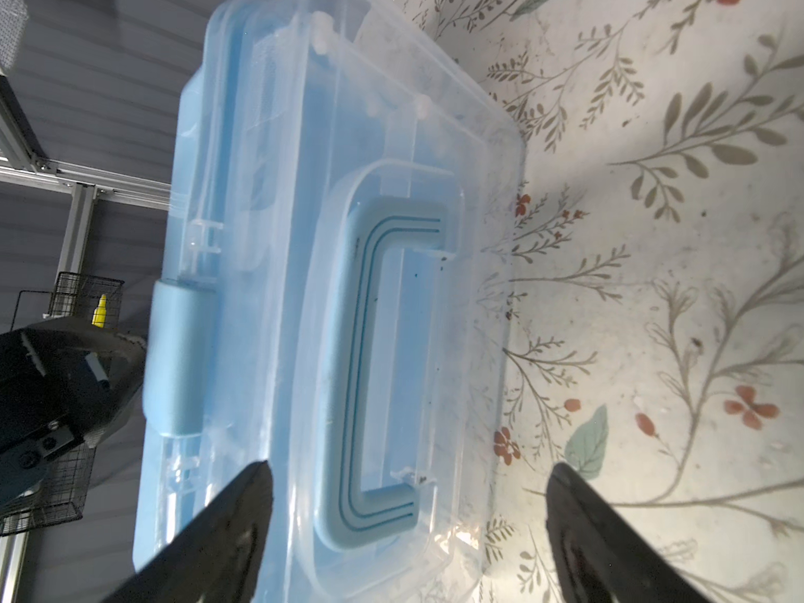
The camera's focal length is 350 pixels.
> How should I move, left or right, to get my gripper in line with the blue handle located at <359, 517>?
Left
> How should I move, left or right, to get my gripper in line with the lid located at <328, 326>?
Left
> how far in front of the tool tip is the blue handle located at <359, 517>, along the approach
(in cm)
About 1.2 cm
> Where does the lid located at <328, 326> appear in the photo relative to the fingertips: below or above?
Above
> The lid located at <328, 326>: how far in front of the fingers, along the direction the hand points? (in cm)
About 3.3 cm
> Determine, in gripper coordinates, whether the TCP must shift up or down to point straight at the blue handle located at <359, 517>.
Down
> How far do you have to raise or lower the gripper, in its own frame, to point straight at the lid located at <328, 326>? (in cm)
2.6 cm up
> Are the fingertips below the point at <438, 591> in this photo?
No
